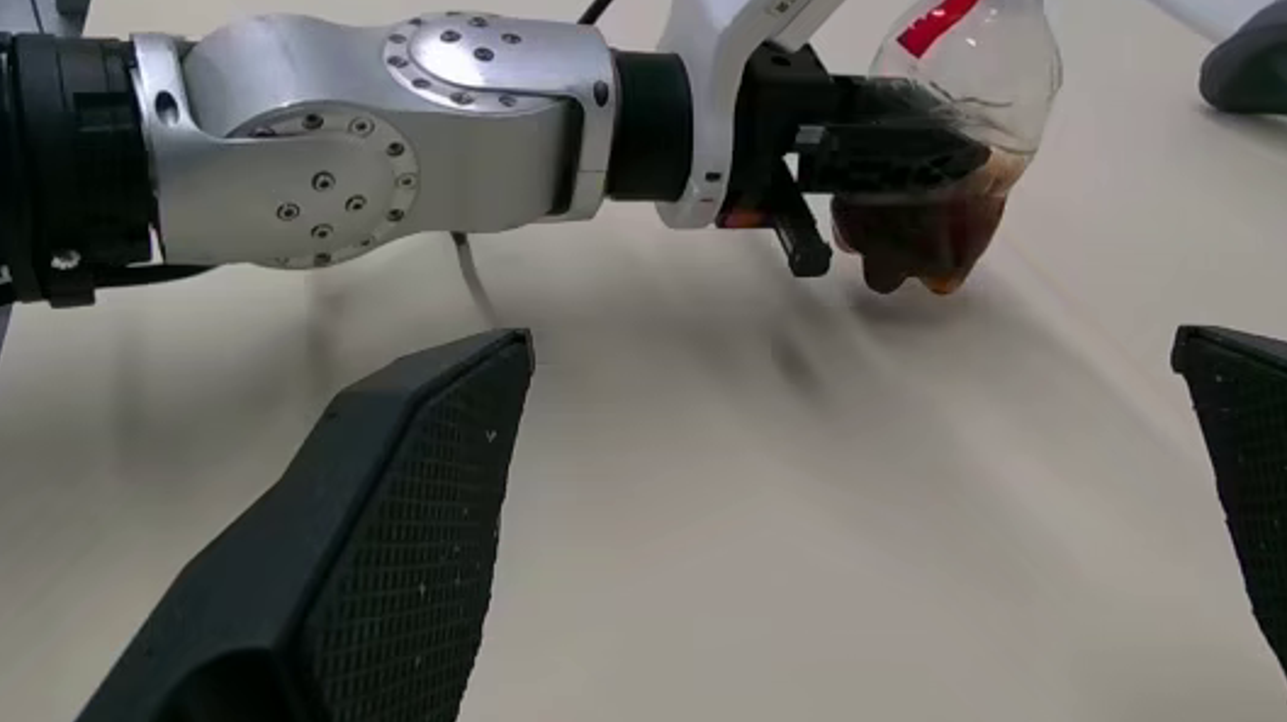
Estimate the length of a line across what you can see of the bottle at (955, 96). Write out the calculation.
Physical size ≈ 6.7 cm
Endpoints: (872, 66), (1041, 127)
Size in the image = √((1041 − 872)² + (127 − 66)²) = 180 px
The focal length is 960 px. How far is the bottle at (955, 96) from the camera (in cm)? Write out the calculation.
Distance from the camera = focal length × physical size / size in the image = 960 × 6.7 / 180 = 35.7 cm
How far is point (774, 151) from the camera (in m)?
0.32
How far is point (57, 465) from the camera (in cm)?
26.4
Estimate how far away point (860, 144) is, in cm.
32.5
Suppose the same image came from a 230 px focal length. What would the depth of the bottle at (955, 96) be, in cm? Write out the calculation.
Distance from the camera = focal length × physical size / size in the image = 230 × 6.7 / 180 = 8.6 cm
